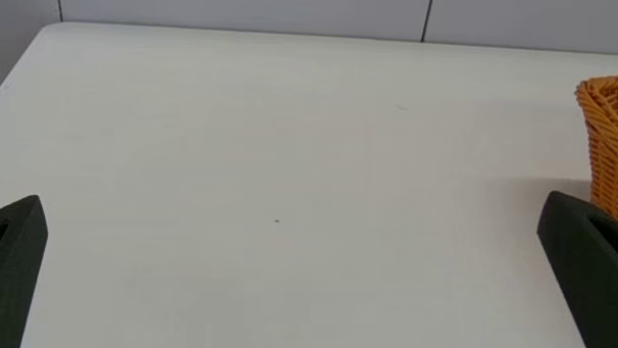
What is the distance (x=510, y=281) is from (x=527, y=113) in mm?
238

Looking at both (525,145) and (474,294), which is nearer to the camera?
(474,294)

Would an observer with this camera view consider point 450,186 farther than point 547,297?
Yes

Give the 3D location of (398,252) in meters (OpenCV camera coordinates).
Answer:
(0.058, 0.052, 0.437)

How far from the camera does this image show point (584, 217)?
0.11 m

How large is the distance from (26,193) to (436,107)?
1.175 feet

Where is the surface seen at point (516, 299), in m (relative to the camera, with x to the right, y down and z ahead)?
(0.129, 0.079, 0.417)

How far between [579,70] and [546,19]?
63mm

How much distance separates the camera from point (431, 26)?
27.99 inches

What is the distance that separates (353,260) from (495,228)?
0.12 metres

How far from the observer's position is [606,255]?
10.4cm

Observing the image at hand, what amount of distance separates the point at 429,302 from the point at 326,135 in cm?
19.2

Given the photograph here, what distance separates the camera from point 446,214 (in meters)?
0.48

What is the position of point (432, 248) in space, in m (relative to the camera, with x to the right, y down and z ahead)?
(0.082, 0.051, 0.446)

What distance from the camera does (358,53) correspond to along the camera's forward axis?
0.68 m

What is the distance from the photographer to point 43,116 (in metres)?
0.52

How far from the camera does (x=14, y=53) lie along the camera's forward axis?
69.8 centimetres

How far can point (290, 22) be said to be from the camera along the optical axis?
697 millimetres

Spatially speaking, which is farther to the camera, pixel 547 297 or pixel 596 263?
pixel 547 297

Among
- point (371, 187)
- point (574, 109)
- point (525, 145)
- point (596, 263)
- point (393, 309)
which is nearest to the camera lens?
point (596, 263)

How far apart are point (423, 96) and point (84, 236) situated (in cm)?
34.5

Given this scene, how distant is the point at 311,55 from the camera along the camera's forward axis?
0.67 metres

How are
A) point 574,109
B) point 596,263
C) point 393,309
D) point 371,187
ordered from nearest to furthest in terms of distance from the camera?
point 596,263, point 393,309, point 371,187, point 574,109
